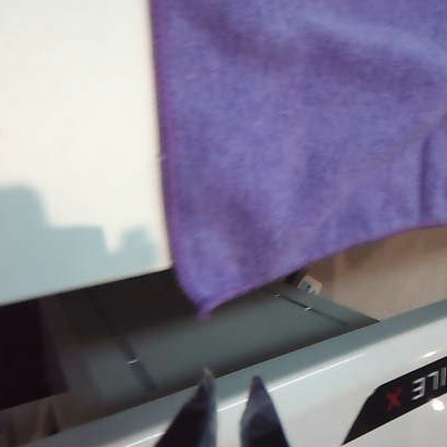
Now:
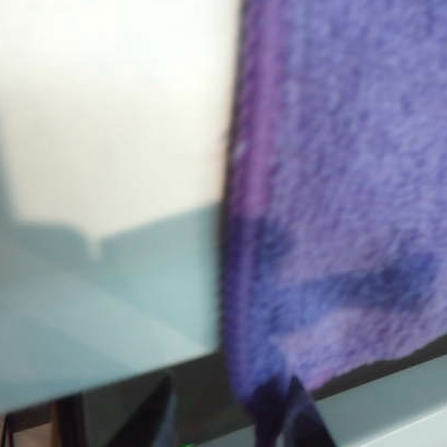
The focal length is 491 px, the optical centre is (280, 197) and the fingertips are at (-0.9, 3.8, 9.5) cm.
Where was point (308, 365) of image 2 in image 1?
[222, 282]
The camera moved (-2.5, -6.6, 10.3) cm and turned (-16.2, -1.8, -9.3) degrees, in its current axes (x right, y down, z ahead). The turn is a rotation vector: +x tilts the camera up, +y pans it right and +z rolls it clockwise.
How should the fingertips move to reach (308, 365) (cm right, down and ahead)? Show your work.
In image 1: (222, 282)
Lens distortion: small
Corrected for the turn = (222, 282) rotated by (16.2, 1.8, 9.3) degrees = (236, 133)
Parallax in y = 133 - 365 = -232 px
Pixels from centre = 133 - 197 = -64 px
Depth = (focal length * move down - pixels from centre * move ahead) / parallax = (491 * (-6.6) - (-64) * 10.3) / (-232) = (-3240.6 - (-659.2)) / (-232) = -2581.4 / (-232) = 11.1 cm
Right of the camera = (x - centre x) * depth / focal length = (308 - 280) * 11.1 / 491 = 0.6 cm
Down from the camera = (y - centre y) * depth / focal length = (365 - 197) * 11.1 / 491 = 3.8 cm
From the fingertips = (right, down, depth) - fingertips = (0.6, 3.8, 11.1) - (-0.9, 3.8, 9.5) = (1.5, 0.0, 1.6) cm
Between the fingers? maybe
